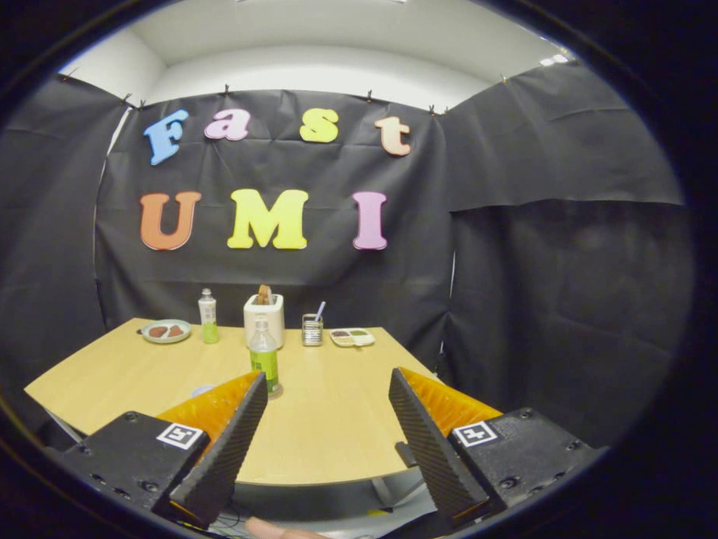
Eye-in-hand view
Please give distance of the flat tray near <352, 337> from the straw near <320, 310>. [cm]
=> roughly 17 cm
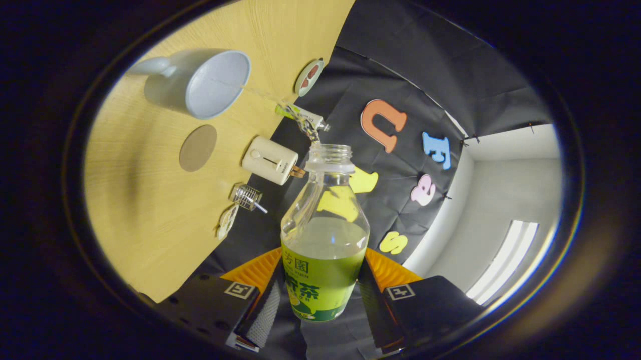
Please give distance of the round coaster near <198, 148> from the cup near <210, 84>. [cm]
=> roughly 16 cm
